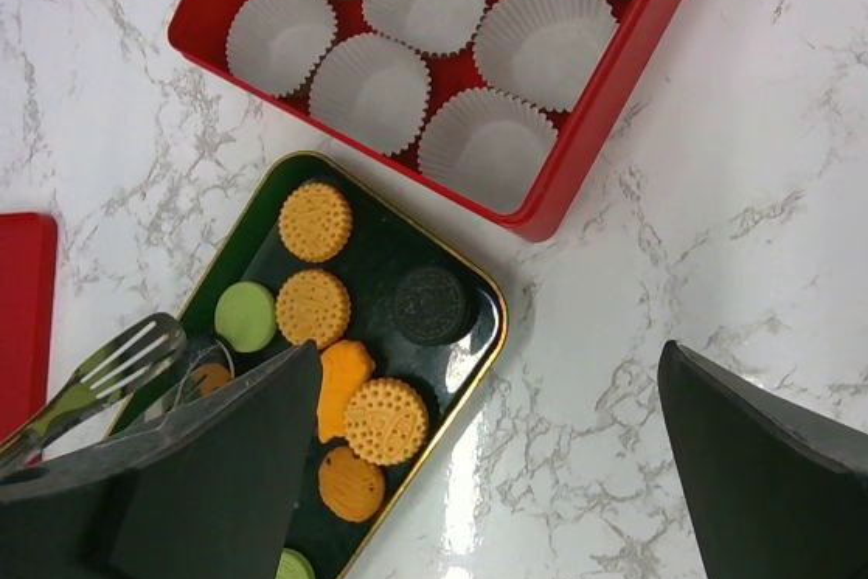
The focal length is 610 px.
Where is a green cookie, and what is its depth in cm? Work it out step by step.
Pixel: (246, 306)
Endpoints: (245, 281), (245, 351)
Size in the image = 351 - 281 = 70 px
Actual size: about 4.3 cm
Distance = focal length * actual size / size in the image = 610 * 4.3 / 70 = 37.5 cm
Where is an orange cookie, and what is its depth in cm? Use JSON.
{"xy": [350, 483], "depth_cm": 34.6}
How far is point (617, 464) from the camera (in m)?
0.32
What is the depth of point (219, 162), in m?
0.41
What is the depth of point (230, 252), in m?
0.38
